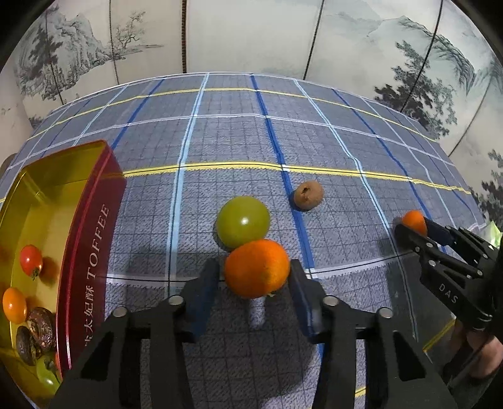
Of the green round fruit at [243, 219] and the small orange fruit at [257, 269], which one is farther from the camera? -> the green round fruit
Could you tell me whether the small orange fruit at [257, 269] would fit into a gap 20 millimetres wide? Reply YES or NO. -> NO
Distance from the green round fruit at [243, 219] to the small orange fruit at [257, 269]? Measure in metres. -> approximately 0.034 metres
